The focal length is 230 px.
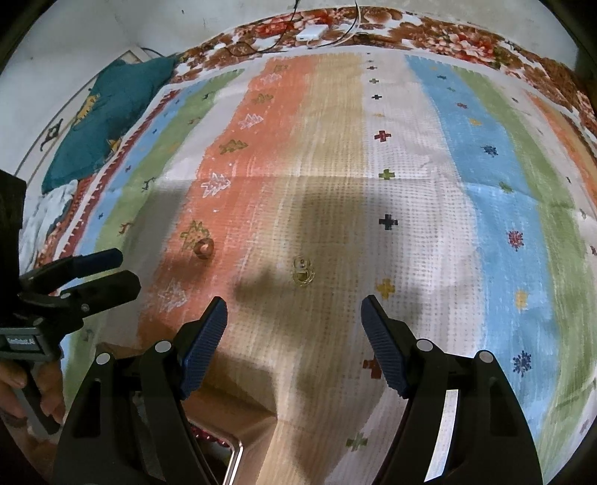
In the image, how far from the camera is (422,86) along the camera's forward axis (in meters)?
0.276

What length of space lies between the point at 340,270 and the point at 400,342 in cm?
10.5

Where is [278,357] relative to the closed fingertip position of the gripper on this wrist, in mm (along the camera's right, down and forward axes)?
(-16, 49, 29)

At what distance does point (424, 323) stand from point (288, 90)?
0.390 metres

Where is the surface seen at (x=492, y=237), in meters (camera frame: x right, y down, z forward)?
(0.179, -0.006, 0.154)

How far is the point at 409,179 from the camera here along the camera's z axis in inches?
7.88

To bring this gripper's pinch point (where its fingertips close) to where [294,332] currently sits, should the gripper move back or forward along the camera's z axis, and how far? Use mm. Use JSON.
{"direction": "forward", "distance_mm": 36}

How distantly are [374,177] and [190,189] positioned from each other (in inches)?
8.63

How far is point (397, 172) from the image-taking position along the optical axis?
0.207 metres

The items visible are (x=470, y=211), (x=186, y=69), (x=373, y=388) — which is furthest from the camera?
(x=186, y=69)

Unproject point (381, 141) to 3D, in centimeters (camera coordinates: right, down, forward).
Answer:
(9.6, -11.8, 23.2)

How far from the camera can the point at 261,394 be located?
147mm

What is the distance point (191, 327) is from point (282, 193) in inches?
6.64

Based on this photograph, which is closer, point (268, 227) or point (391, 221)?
point (391, 221)

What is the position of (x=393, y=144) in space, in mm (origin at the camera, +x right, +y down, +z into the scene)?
(109, -113, 225)

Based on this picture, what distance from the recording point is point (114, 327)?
19.5 cm

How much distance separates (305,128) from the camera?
270 mm

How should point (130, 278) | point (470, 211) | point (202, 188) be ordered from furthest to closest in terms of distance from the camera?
1. point (202, 188)
2. point (470, 211)
3. point (130, 278)

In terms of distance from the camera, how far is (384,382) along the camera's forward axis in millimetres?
128

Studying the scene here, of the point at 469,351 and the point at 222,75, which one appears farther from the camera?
the point at 222,75

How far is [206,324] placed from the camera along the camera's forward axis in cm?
8.9

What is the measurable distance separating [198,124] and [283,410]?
43.3 cm

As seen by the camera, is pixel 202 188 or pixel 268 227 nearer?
pixel 268 227

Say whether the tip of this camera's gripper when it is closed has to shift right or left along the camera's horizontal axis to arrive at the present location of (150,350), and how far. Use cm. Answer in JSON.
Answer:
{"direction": "left", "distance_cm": 5.6}

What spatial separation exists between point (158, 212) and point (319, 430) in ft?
0.980

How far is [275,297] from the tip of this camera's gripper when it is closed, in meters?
0.055

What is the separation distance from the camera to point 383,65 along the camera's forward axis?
0.329 m
